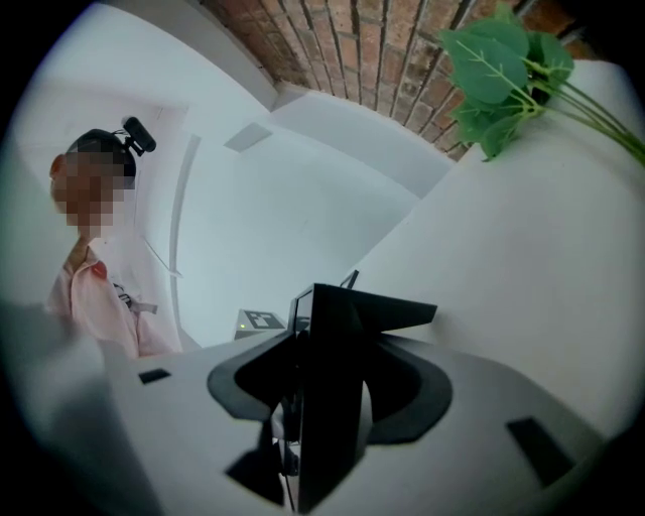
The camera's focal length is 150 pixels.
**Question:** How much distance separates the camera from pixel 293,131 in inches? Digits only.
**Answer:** 20.6

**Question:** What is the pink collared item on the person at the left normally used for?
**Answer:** Clothing the upper body

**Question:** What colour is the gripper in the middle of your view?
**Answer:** The gripper is black.

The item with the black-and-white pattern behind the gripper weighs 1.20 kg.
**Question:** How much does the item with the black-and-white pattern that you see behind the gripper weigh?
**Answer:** It weighs 1.20 kg.

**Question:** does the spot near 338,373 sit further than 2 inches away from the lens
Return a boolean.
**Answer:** true

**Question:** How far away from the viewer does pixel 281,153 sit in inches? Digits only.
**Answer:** 27.0

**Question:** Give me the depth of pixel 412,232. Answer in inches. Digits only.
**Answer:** 10.1

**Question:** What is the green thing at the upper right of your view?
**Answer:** Leafy plant stems

